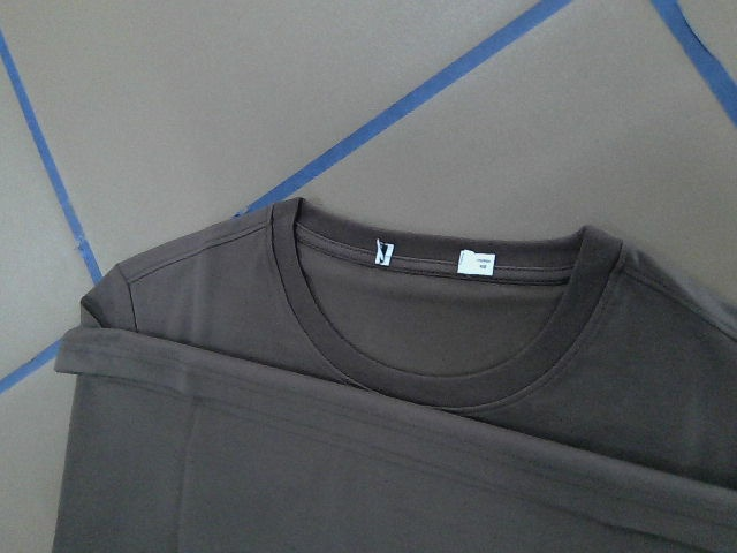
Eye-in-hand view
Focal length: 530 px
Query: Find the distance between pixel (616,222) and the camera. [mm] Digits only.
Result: 269
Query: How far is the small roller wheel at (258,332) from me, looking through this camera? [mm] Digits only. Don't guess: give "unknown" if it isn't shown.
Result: unknown
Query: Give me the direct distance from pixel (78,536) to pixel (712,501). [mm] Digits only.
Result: 416
